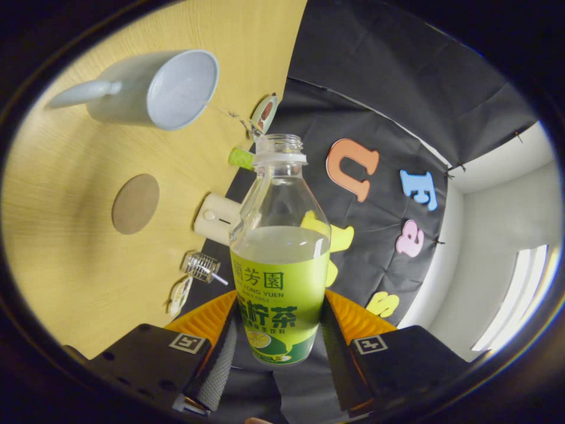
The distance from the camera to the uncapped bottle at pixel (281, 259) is 8.8 centimetres.
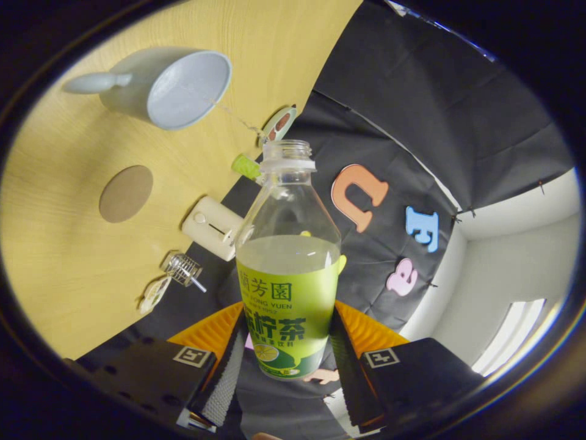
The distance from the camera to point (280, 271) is 8.7 centimetres.
